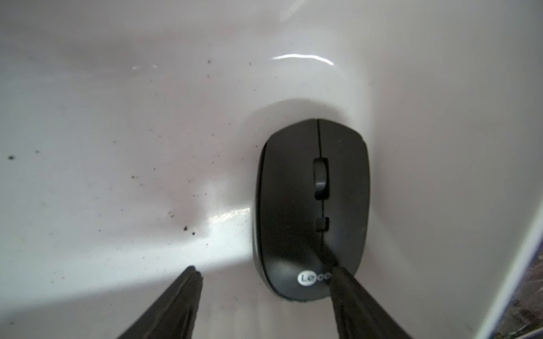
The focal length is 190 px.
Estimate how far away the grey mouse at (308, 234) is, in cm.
8.3
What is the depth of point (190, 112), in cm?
8.4
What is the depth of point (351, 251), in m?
0.090
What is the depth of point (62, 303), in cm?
10.8
